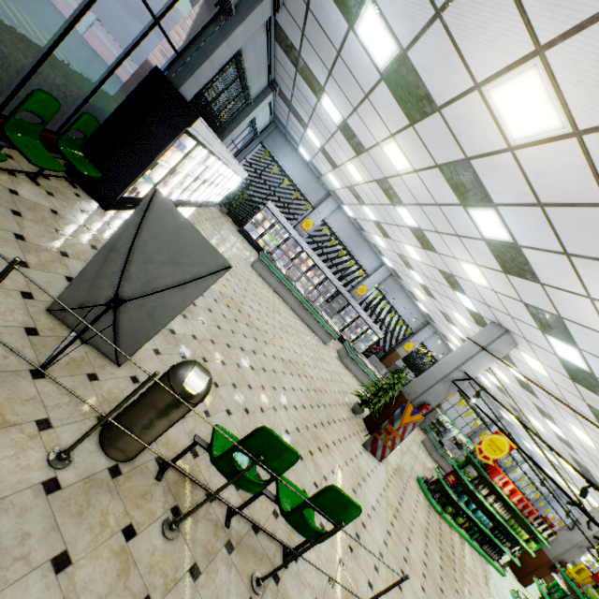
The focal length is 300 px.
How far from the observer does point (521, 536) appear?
9898 millimetres

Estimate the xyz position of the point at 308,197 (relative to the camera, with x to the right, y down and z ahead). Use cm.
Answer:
(49, -557, 1644)

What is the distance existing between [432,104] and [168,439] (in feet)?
18.3

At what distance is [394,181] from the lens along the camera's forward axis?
7664 mm

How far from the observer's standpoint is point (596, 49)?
7.80 ft

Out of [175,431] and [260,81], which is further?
[260,81]

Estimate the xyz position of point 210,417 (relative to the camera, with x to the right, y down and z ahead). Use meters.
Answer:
(-1.10, 1.46, 3.70)

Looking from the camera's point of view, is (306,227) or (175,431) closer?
(175,431)

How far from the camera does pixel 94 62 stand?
16359 mm

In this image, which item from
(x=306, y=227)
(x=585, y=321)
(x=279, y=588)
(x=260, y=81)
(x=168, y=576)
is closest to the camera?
(x=168, y=576)

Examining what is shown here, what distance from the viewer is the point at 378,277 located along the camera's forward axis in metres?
17.9

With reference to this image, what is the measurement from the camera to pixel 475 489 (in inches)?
367

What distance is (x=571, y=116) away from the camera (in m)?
2.90

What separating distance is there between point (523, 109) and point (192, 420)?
5.04 meters

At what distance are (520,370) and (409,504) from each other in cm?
598

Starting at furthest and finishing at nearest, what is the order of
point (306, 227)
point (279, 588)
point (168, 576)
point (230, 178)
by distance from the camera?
point (306, 227) → point (230, 178) → point (279, 588) → point (168, 576)

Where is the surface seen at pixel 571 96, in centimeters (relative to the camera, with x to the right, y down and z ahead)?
(252, -188, 278)

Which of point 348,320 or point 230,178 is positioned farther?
point 348,320

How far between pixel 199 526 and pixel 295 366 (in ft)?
17.4

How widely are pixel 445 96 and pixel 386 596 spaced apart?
6.89 metres

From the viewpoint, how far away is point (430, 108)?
14.9 feet

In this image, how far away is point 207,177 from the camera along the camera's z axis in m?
8.88

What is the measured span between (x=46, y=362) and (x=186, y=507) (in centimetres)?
172
